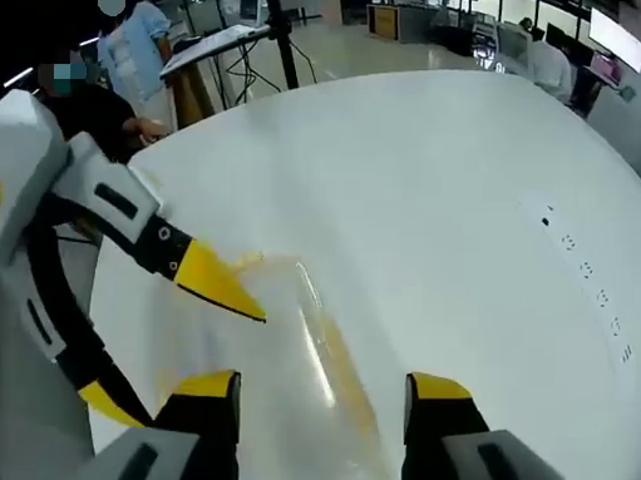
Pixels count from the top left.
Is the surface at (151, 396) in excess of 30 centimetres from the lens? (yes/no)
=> No.
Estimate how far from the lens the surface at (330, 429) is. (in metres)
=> Approx. 0.160 metres.
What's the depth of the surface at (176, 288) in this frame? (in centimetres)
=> Approx. 25.0 centimetres.
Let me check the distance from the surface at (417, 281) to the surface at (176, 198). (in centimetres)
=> Approx. 33.4 centimetres.
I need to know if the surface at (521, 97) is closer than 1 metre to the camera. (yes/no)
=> Yes.
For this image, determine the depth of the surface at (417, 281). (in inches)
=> Approx. 8.9 inches.
